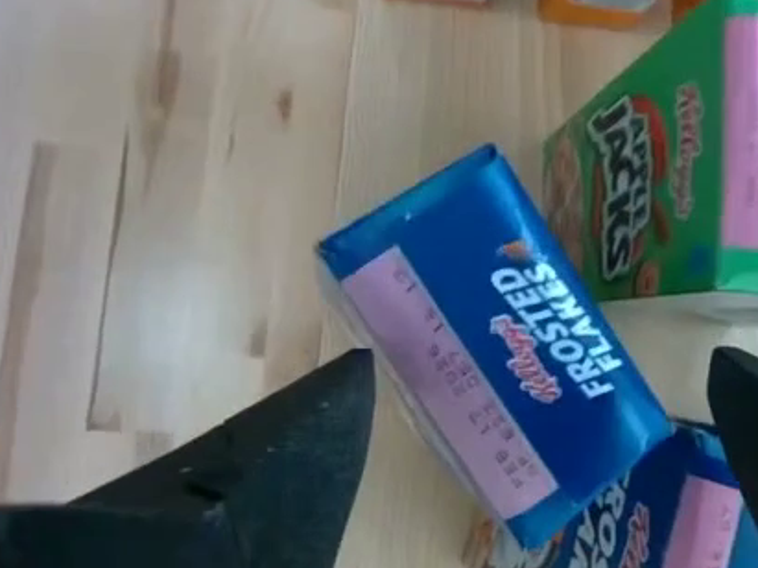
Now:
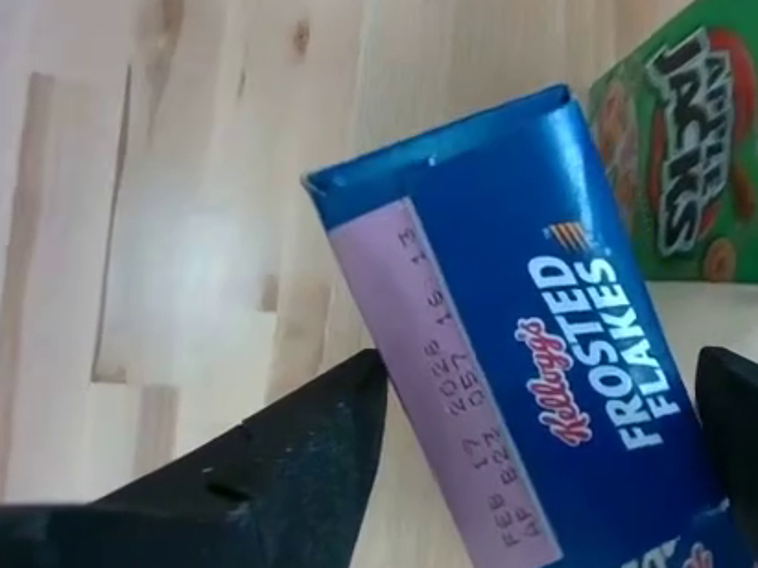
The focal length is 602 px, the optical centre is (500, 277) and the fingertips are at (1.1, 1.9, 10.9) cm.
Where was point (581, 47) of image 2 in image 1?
[534, 110]
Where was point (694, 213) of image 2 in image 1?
[627, 242]
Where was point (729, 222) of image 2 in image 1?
[653, 247]
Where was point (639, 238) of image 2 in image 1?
[587, 266]
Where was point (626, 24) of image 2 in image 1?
[570, 92]
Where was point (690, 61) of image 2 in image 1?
[619, 122]
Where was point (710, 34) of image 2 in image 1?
[633, 100]
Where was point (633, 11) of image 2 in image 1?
[576, 82]
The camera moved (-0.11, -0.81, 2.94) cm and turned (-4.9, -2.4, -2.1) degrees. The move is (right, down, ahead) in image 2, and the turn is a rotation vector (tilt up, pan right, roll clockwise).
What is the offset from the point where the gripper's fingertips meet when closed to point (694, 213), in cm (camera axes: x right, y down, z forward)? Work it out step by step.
In image 1: (627, 242)
Lens distortion: small
Without the rotation = (627, 242) rotated by (4.9, 2.4, 2.1) degrees = (657, 195)
Shift in x = 657 - 694 = -37 px
Pixels from centre = 657 - 500 = 157 px
Depth = (focal length · move right - pixels from centre · move ahead) / shift = (602 · (-0.11) - 157 · 2.94) / (-37) = (-66.22 - 461.58) / (-37) = -527.8 / (-37) = 14.3 cm
Right of the camera = (x - centre x) · depth / focal length = (694 - 500) · 14.3 / 602 = 4.6 cm
Down from the camera = (y - centre y) · depth / focal length = (213 - 277) · 14.3 / 602 = -1.5 cm
From the fingertips = (right, down, depth) - fingertips = (4.6, -1.5, 14.3) - (1.1, 1.9, 10.9) = (3.5, -3.4, 3.4) cm
Is that point where the fingertips would close? no
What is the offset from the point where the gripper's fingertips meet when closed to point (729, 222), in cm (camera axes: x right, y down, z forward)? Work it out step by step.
In image 1: (653, 247)
Lens distortion: small
Without the rotation = (653, 247) rotated by (4.9, 2.4, 2.1) degrees = (683, 201)
Shift in x = 683 - 729 = -46 px
Pixels from centre = 683 - 500 = 183 px
Depth = (focal length · move right - pixels from centre · move ahead) / shift = (602 · (-0.11) - 183 · 2.94) / (-46) = (-66.22 - 538.02) / (-46) = -604.24 / (-46) = 13.1 cm
Right of the camera = (x - centre x) · depth / focal length = (729 - 500) · 13.1 / 602 = 5.0 cm
Down from the camera = (y - centre y) · depth / focal length = (222 - 277) · 13.1 / 602 = -1.2 cm
From the fingertips = (right, down, depth) - fingertips = (5.0, -1.2, 13.1) - (1.1, 1.9, 10.9) = (3.9, -3.1, 2.2) cm
Is that point where the fingertips would close? no
